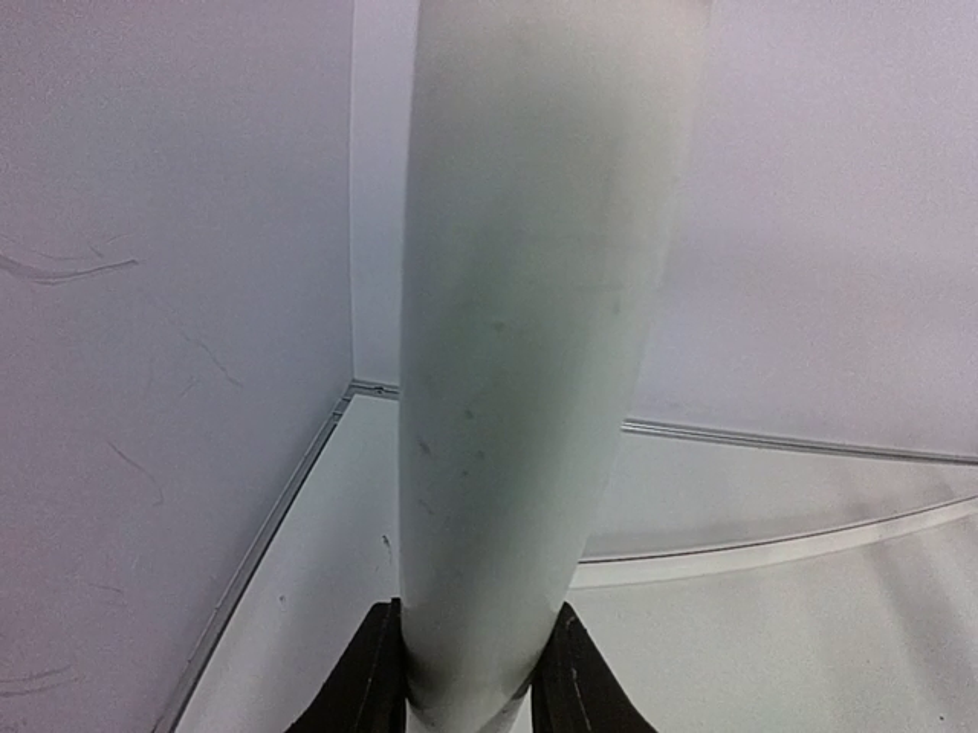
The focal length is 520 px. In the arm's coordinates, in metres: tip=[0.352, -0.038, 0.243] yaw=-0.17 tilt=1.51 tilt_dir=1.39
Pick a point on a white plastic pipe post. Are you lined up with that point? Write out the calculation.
White plastic pipe post: at (555, 103)
Where the gripper would land, going straight down: below the image
Offset right in the image ≈ -0.004 m
Offset up in the image ≈ -0.012 m, ignoring height (the point only appears above the landing spot because of the viewpoint)
Image right, in the arm's axes = (cos(yaw), sin(yaw)) = (cos(-0.17), sin(-0.17)) = (0.986, -0.169)
Image up, in the arm's axes = (-sin(yaw), cos(yaw)) = (0.169, 0.986)
Move = offset right × image right + offset up × image up = -0.004 × (0.986, -0.169) + (-0.012) × (0.169, 0.986) = (-0.006, -0.011) m
Goal = tip + move = (0.352, -0.038) + (-0.006, -0.011) = (0.346, -0.049) m
Distance to move = √((-0.006)² + (-0.011)²) = 0.013 m
Lined up (within 0.02 m)? 0.013 < 0.02, so yes
